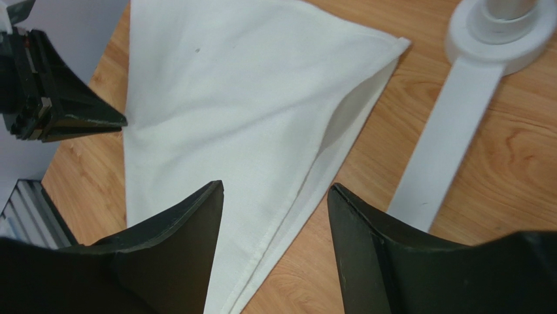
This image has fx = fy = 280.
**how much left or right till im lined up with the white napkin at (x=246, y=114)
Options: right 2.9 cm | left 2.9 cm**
left 2.9 cm

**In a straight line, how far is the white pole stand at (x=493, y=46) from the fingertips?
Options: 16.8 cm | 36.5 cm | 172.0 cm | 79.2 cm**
16.8 cm

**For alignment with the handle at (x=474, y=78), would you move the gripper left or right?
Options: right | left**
right

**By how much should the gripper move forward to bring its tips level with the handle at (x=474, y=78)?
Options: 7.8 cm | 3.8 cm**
7.8 cm

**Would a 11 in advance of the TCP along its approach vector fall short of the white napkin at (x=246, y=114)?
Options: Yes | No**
No

